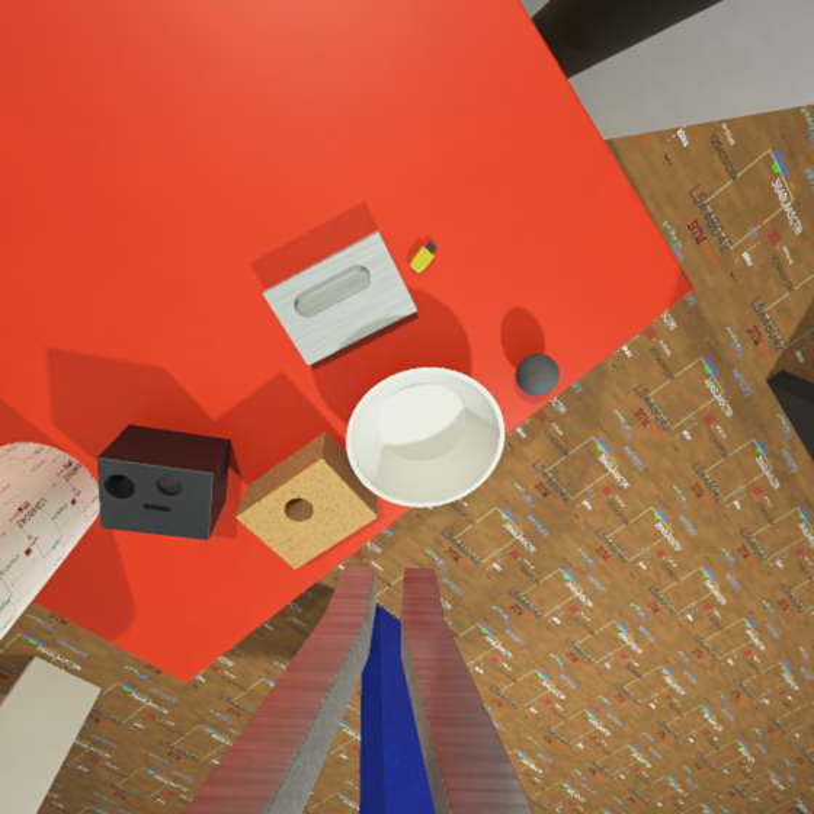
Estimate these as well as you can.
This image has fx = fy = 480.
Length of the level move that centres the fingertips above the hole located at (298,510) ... 19.0 centimeters
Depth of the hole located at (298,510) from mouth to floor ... 3.0 centimeters
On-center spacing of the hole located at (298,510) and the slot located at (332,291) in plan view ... 20.1 centimeters
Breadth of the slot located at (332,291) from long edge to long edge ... 2.2 centimeters
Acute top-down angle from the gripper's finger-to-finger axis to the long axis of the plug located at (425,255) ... 50°
